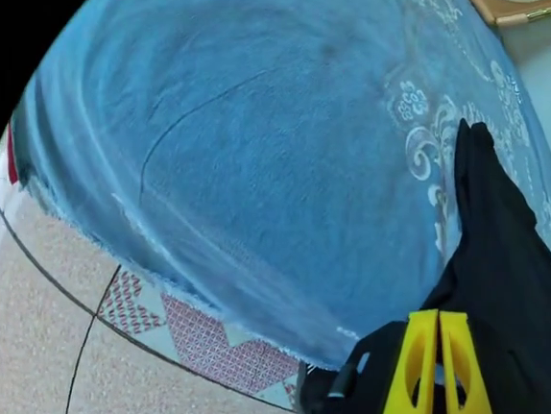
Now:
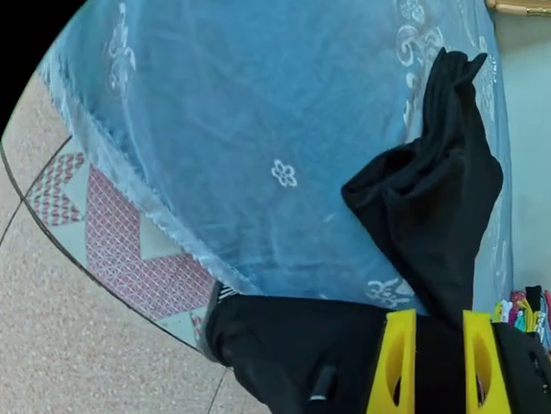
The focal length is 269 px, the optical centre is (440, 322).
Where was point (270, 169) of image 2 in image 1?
[334, 330]
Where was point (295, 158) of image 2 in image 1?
[352, 328]
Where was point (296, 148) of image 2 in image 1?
[350, 322]
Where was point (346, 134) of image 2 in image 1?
[389, 301]
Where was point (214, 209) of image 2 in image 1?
[292, 337]
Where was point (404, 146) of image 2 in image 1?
[444, 278]
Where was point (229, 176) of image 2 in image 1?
[300, 326]
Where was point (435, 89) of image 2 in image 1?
[461, 181]
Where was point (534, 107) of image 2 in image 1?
out of view
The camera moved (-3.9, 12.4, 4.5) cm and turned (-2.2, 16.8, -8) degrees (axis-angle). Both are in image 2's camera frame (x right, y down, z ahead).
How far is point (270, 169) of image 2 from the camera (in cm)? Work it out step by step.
Same point in image 1: (334, 330)
Lens distortion: too large to triangulate
Depth by eye ≈ 20.6 cm
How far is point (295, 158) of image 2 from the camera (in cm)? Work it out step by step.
Same point in image 1: (352, 328)
Lens distortion: too large to triangulate
Depth by eye ≈ 19.5 cm
